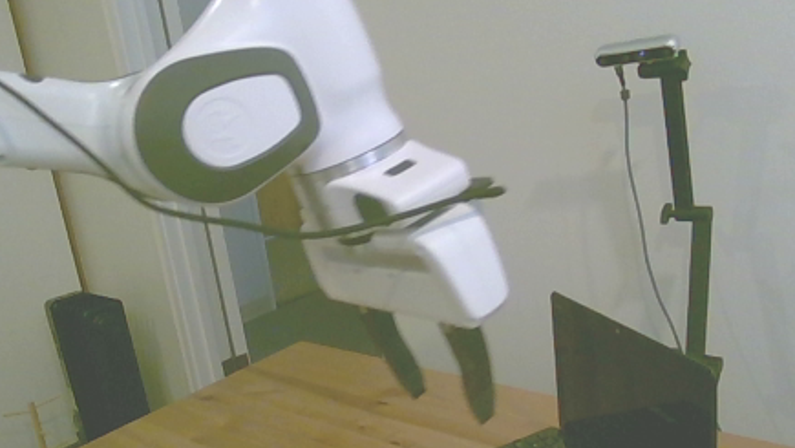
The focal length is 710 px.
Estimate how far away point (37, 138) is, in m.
0.469
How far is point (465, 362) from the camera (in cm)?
51.1
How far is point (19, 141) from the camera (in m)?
0.463
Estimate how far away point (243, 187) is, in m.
0.430
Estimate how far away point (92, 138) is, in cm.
49.1
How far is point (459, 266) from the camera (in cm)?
44.9
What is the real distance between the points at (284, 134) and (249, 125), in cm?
2.1
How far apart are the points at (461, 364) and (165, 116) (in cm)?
26.1
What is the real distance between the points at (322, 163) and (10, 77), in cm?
20.8
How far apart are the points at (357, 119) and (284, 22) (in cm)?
7.5
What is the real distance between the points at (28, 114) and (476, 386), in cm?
35.6
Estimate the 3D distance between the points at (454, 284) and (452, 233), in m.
0.032
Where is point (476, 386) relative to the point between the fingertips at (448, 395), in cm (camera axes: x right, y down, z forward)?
1.7, -1.7, -5.3
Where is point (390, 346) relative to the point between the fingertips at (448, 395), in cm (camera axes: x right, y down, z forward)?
-4.8, -3.8, 1.2
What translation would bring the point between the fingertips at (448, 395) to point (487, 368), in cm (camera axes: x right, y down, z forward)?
2.6, -3.0, -4.9
